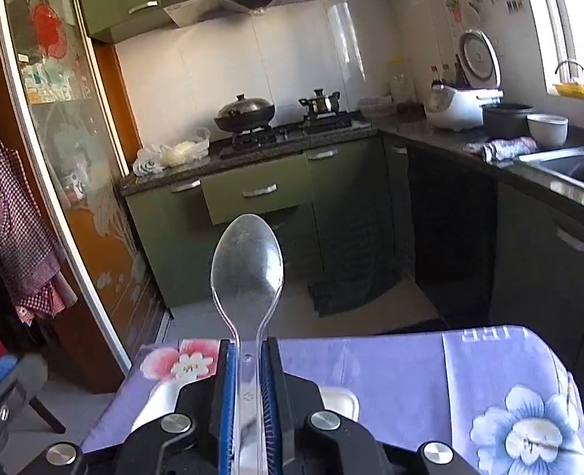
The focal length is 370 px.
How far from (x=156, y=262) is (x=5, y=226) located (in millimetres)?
889

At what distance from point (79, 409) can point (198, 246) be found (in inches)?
39.02

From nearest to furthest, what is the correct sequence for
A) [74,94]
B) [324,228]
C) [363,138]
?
[74,94], [363,138], [324,228]

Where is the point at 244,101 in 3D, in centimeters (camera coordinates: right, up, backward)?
(-22.1, 68.6, -174.7)

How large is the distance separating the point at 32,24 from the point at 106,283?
1129 millimetres

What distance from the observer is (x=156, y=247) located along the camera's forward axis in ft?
5.704

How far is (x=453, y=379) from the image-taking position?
383mm

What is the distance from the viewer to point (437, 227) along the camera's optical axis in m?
1.310

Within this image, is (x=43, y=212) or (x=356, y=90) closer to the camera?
(x=43, y=212)

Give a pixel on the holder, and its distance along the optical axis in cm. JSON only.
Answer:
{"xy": [340, 401], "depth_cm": 21.0}

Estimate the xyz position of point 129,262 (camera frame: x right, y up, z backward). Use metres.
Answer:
(-0.757, -0.112, -1.593)

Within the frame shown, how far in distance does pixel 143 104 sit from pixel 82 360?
1485 millimetres

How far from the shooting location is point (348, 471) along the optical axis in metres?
0.062

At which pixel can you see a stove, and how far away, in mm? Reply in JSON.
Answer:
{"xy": [278, 133], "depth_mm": 1846}

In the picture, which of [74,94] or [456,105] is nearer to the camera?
[456,105]

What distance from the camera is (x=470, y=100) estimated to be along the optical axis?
1.196m

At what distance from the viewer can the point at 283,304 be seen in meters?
1.901

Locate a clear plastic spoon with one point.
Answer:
(248, 259)

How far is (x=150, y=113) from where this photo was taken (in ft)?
6.514

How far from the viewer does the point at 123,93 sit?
1864 millimetres
